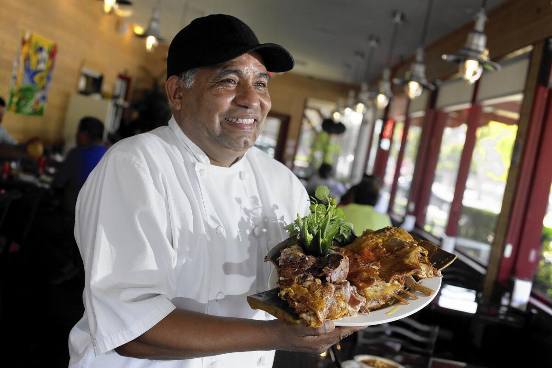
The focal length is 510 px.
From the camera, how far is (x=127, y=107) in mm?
11328

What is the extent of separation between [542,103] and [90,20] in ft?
23.3

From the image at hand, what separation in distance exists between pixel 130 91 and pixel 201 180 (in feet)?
36.4

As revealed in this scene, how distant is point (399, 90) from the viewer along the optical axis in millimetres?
9688

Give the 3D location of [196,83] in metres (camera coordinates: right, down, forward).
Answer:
(-0.21, -0.26, 1.34)

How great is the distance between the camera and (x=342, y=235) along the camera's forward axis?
146cm

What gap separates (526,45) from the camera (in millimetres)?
4656

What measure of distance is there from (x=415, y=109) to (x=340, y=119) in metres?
4.68

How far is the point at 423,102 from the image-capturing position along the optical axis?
8.10 m

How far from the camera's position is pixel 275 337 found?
3.57 feet

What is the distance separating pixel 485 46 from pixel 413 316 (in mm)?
3216

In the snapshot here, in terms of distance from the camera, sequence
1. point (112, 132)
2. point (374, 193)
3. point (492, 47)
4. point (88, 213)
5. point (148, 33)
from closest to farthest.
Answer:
point (88, 213), point (374, 193), point (492, 47), point (148, 33), point (112, 132)

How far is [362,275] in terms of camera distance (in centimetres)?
124

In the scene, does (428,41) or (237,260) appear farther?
(428,41)

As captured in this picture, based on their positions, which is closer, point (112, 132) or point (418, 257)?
point (418, 257)

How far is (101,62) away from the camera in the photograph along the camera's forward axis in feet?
31.2

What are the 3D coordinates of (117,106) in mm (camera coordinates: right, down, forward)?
(-3248, -1584, 10398)

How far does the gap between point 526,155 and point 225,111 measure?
3.78m

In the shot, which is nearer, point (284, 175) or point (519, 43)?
point (284, 175)

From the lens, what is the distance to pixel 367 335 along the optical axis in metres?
2.98

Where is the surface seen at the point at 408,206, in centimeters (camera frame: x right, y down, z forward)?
(200, 34, 769)

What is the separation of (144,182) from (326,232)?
48cm

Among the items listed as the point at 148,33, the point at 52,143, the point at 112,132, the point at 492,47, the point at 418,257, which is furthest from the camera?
the point at 112,132
